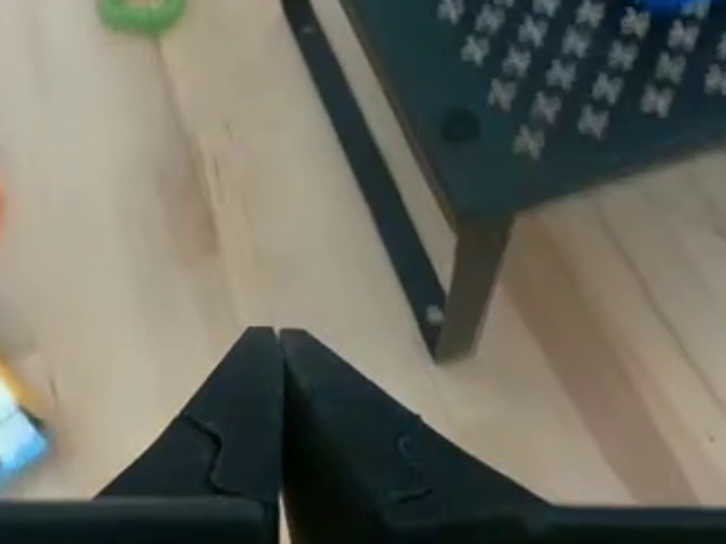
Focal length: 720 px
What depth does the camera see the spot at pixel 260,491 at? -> Roughly 0.062 meters
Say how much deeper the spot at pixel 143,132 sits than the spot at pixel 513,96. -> Roughly 0.163 meters
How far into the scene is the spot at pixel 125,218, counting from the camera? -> Roughly 0.333 meters
